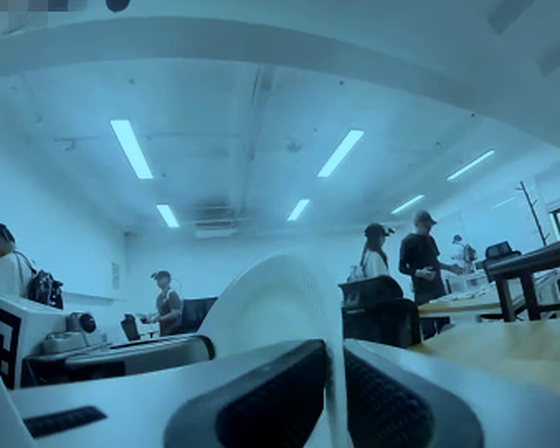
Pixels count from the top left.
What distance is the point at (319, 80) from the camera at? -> 2.97 m.
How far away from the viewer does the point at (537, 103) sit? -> 1.75 m.
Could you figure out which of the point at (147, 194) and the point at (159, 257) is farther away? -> The point at (159, 257).
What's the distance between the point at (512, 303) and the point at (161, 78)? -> 3.68 m.
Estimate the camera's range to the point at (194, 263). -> 6.24 m.
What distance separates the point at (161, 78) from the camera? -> 2.54 m.
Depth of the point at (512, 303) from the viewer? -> 0.93 m.
